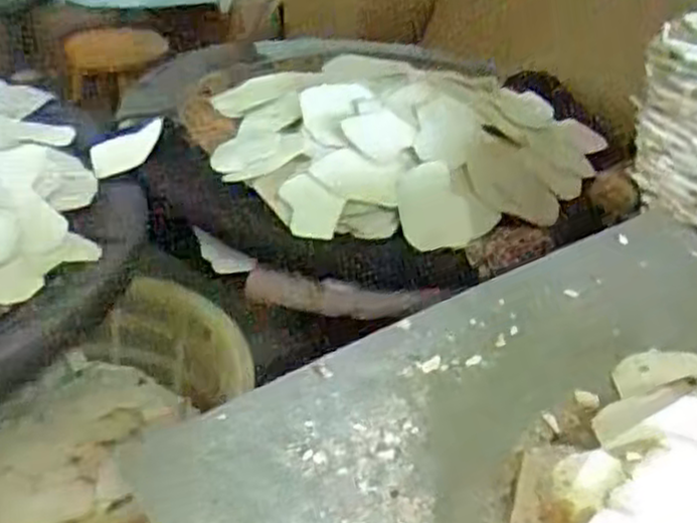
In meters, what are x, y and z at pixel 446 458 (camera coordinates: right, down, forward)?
(0.065, 0.131, 0.528)

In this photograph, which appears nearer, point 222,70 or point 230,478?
point 230,478

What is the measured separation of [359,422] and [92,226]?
28.04 inches

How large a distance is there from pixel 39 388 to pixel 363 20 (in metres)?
1.53

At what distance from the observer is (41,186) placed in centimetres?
112.1

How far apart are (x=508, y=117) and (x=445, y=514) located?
0.95 m

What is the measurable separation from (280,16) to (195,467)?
74.52 inches

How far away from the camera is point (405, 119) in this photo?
1.17 m

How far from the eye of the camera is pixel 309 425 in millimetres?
542

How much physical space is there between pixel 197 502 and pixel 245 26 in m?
1.77

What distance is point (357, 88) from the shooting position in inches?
49.11

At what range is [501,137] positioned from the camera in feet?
4.25

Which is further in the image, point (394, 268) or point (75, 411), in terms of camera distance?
point (394, 268)

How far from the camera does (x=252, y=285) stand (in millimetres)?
1156

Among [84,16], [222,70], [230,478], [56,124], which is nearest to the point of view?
[230,478]

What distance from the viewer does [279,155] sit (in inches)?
47.04

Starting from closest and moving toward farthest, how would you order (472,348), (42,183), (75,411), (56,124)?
(472,348) → (75,411) → (42,183) → (56,124)

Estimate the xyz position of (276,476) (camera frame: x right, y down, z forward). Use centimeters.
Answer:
(-4.7, 13.8, 51.2)

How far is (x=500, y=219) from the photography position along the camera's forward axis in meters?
1.16

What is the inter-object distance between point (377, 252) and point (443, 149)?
6.90 inches

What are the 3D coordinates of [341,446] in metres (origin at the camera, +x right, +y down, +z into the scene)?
(-0.005, 0.123, 0.531)

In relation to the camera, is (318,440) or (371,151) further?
(371,151)

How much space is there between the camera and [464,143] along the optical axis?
1145 mm
